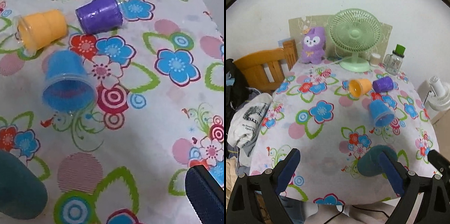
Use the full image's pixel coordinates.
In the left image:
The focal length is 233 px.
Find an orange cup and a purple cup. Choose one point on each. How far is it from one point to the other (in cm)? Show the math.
Orange cup: pixel (41, 29), depth ≈ 36.9 cm
Purple cup: pixel (100, 14), depth ≈ 38.6 cm
Difference across the image ≈ 10.3 cm
Depth difference = 38.6 - 36.9 = 1.7 cm
Straight-line distance = sqrt(difference across the image^2 + depth difference^2) = sqrt(10.3^2 + 1.7^2) = 10.4 cm
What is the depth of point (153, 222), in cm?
24.3
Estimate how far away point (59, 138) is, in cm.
31.5
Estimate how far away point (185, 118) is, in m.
0.317
